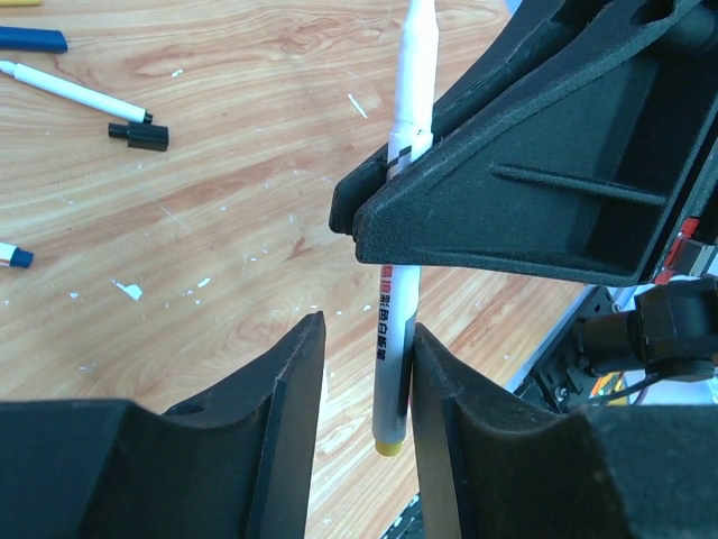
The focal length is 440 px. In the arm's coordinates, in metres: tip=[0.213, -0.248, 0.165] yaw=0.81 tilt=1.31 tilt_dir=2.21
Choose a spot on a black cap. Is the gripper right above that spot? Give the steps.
Black cap: pixel (140, 135)
Going straight down, the gripper lands at: (363, 328)
Offset right in the picture ≈ -0.080 m
Offset up in the picture ≈ 0.138 m
Picture right, in the arm's axes = (cos(yaw), sin(yaw)) = (cos(0.81), sin(0.81)) = (0.689, 0.724)
Picture up, in the arm's axes = (-sin(yaw), cos(yaw)) = (-0.724, 0.689)
Move = offset right · picture right + offset up · picture up = -0.080 · (0.689, 0.724) + 0.138 · (-0.724, 0.689) = (-0.155, 0.037) m
New position = tip + move = (0.213, -0.248) + (-0.155, 0.037) = (0.058, -0.211) m
Length of the move = √((-0.155)² + 0.037²) = 0.159 m
Lined up (within 0.02 m)? 0.159 ≥ 0.02, so no
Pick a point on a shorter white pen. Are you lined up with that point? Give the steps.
Shorter white pen: pixel (24, 73)
Going straight down, the gripper lands at: (363, 328)
Offset right in the picture ≈ -0.143 m
Offset up in the picture ≈ 0.152 m
Picture right, in the arm's axes = (cos(yaw), sin(yaw)) = (cos(0.81), sin(0.81)) = (0.689, 0.724)
Picture up, in the arm's axes = (-sin(yaw), cos(yaw)) = (-0.724, 0.689)
Move = offset right · picture right + offset up · picture up = -0.143 · (0.689, 0.724) + 0.152 · (-0.724, 0.689) = (-0.209, 0.001) m
New position = tip + move = (0.213, -0.248) + (-0.209, 0.001) = (0.004, -0.247) m
Length of the move = √((-0.209)² + 0.001²) = 0.209 m
Lined up (within 0.02 m)? 0.209 ≥ 0.02, so no
